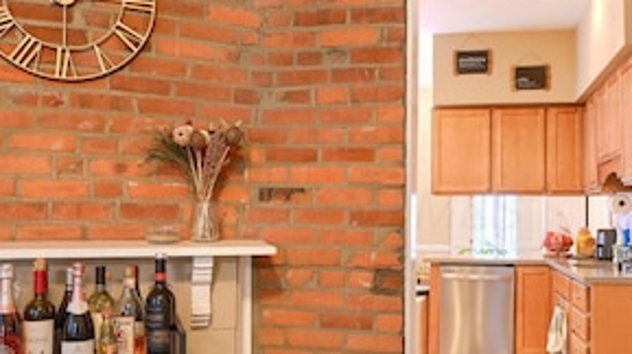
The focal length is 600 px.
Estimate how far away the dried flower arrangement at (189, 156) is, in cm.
207.4
